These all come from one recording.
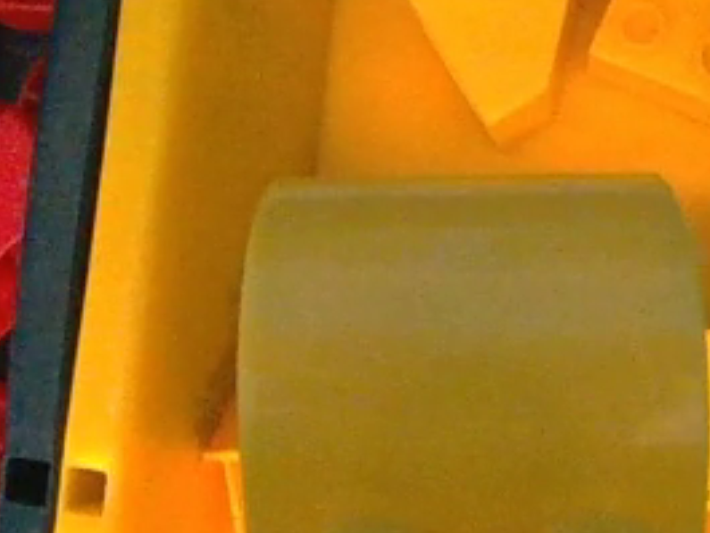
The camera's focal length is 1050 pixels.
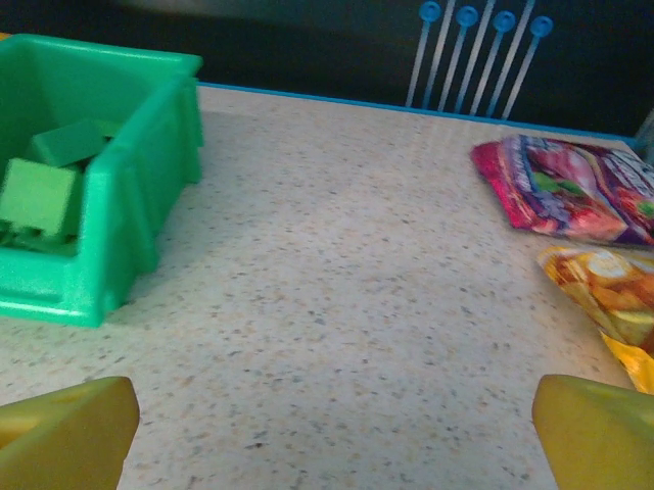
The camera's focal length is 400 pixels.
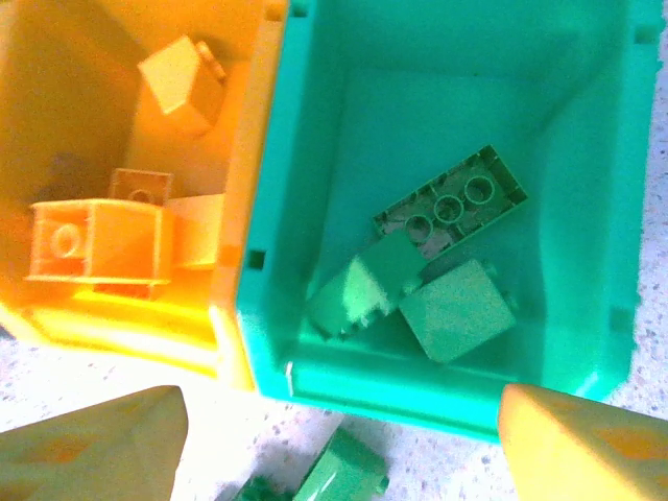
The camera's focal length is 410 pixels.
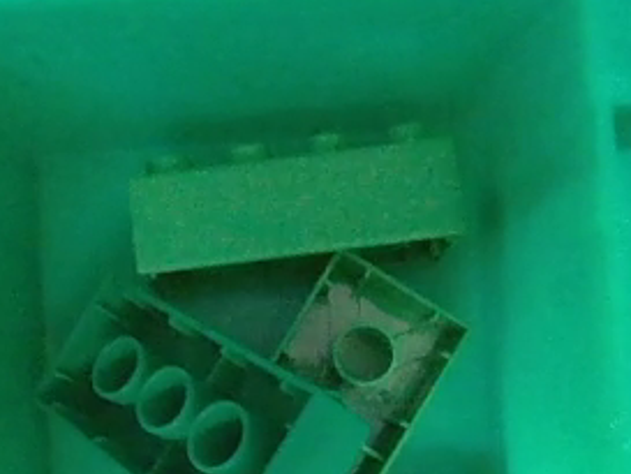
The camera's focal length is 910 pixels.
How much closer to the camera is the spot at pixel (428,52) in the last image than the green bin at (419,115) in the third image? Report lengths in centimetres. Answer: 4.7 centimetres
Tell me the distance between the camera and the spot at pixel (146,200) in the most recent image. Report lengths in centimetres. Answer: 17.4 centimetres
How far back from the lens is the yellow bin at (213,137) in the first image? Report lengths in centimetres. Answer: 17.2 centimetres
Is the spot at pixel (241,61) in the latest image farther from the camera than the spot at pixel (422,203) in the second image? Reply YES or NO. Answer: NO
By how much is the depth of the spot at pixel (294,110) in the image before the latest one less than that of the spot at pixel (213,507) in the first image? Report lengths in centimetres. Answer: 4.7 centimetres
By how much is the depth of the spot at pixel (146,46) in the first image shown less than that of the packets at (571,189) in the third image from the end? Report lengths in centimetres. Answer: 11.7 centimetres
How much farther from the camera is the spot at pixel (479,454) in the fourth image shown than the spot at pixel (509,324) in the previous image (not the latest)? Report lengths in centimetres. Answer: 3.3 centimetres
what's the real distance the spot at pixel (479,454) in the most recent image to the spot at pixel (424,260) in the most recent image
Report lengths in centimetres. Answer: 4.4 centimetres
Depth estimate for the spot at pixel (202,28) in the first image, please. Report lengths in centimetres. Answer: 16.3 centimetres
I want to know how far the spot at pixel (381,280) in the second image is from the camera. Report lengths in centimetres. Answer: 23.9 centimetres
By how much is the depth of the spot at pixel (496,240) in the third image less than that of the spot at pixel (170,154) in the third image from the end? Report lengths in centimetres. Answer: 4.7 centimetres
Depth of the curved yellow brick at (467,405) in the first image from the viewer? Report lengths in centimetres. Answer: 7.2 centimetres
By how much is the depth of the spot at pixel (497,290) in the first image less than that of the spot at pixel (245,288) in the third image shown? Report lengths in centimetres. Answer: 6.0 centimetres
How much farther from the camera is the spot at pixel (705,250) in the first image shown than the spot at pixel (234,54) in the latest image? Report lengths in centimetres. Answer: 5.2 centimetres
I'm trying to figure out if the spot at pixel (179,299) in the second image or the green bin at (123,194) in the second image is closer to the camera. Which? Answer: the green bin at (123,194) in the second image
